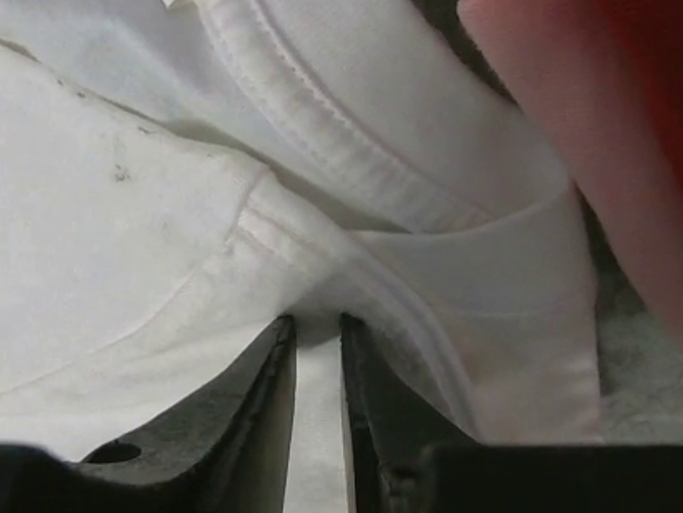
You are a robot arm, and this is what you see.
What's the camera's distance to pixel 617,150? About 3.7 inches.
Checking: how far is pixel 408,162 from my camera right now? About 4.7 inches.
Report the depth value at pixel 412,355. About 5.4 inches.
